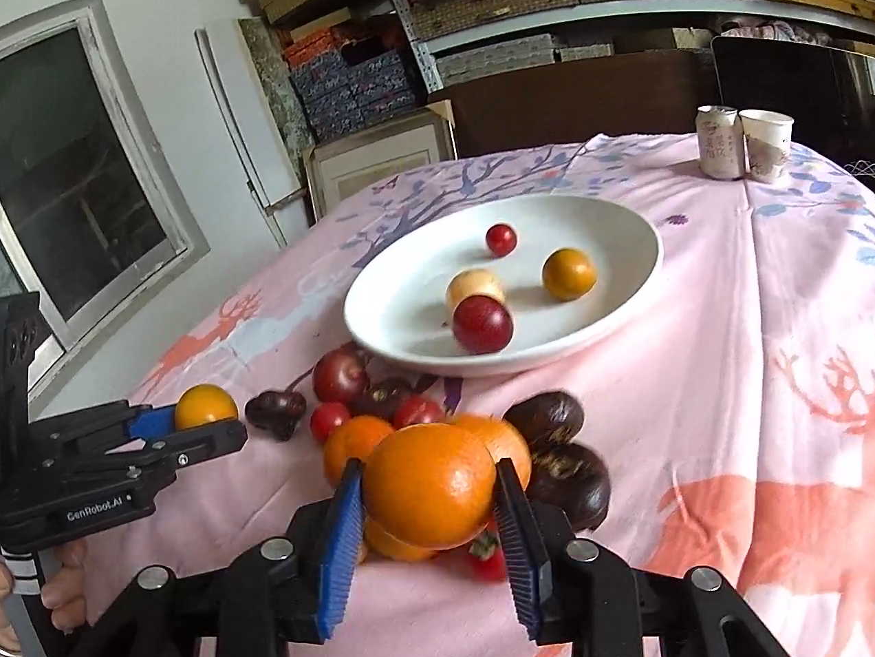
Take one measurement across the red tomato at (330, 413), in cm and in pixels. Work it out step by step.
Physical size ≈ 2.7 cm
Edge pixels: (311, 432), (342, 403)
Apparent size = √((342 − 311)² + (432 − 403)²) = 42 px
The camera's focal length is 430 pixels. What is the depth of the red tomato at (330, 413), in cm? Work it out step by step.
Depth = focal length × physical size ÷ apparent size = 430 × 2.7 ÷ 42 = 27.6 cm
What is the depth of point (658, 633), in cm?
6.1
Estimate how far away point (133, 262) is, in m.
1.197
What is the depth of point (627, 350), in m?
0.250
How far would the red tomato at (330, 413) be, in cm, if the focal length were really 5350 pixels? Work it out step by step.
Depth = focal length × physical size ÷ apparent size = 5350 × 2.7 ÷ 42 = 343.9 cm
